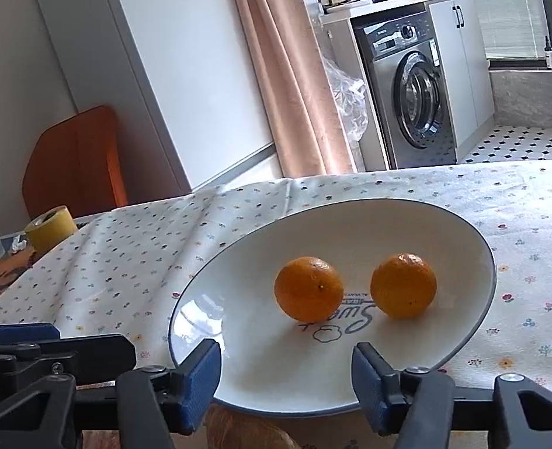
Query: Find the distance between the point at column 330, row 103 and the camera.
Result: 135 cm
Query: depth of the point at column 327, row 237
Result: 34 cm
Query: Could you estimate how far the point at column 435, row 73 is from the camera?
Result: 191 cm
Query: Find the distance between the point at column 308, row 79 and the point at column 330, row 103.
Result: 11 cm
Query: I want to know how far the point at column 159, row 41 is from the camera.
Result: 103 cm
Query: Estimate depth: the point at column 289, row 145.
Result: 133 cm
